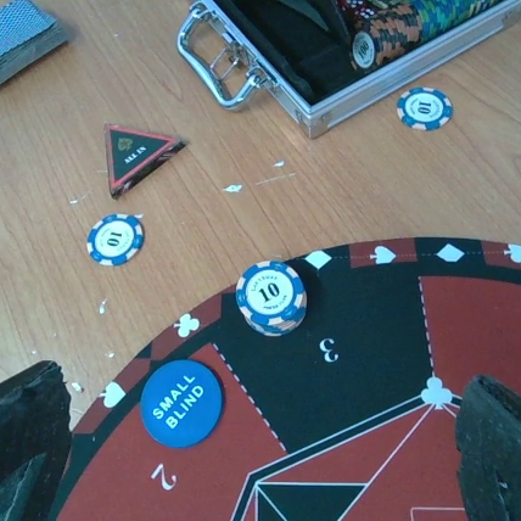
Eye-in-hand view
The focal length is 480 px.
[request] Would moving the handle rightward in the camera view bring it horizontally closer to the chip seen at column 116, row 237?
[reply] no
[request] If the arm reached for the image centre instead of the chip seen at column 116, row 237, which way would it be off from the chip seen at column 116, row 237, left or right?
[reply] right
